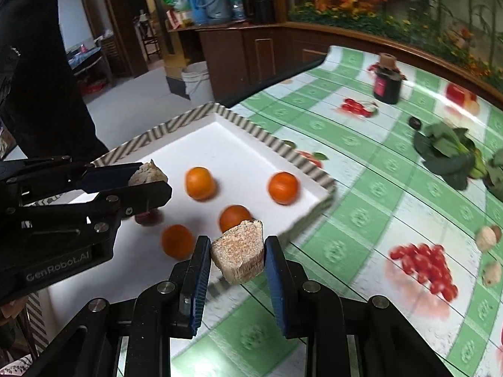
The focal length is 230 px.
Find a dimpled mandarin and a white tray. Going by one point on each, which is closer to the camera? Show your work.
Dimpled mandarin: pixel (201, 186), depth ≈ 23.4 cm
White tray: pixel (242, 156), depth ≈ 29.1 cm
Depths: 23.4 < 29.1
Closer to the camera: dimpled mandarin
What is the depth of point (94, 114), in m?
2.46
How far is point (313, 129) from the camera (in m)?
0.32
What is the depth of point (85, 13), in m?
2.82
